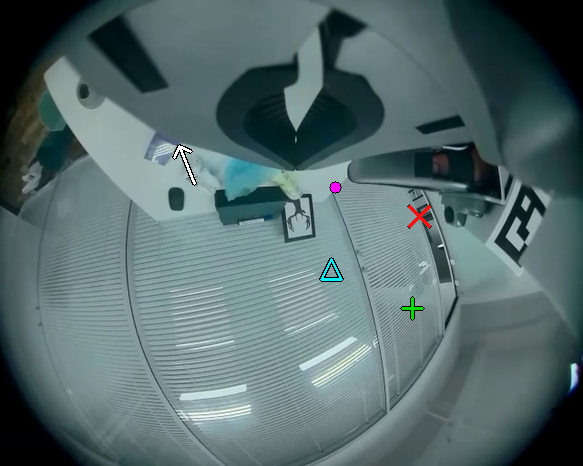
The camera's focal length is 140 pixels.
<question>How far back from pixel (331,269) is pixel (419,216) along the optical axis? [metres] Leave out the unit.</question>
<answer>0.482</answer>
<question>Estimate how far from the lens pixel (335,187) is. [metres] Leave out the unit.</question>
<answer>0.596</answer>
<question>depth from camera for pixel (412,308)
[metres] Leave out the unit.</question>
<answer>0.748</answer>
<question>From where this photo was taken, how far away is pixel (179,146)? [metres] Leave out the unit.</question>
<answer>0.256</answer>
